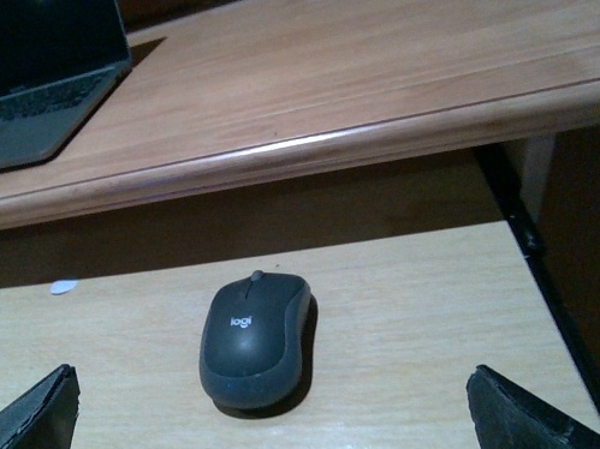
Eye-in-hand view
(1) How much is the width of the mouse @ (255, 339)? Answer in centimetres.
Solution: Around 5.2 centimeters across.
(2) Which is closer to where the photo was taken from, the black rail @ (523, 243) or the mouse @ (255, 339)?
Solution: Should be the mouse.
